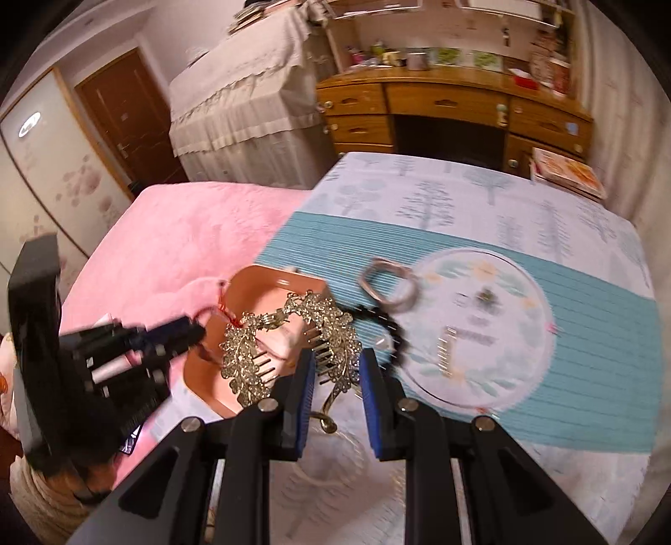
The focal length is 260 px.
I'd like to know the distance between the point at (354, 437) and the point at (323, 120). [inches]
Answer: 53.9
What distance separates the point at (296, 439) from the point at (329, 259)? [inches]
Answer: 11.6
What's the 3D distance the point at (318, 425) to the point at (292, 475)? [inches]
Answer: 2.4
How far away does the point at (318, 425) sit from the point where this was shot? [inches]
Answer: 9.1
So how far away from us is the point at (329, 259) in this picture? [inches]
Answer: 13.8
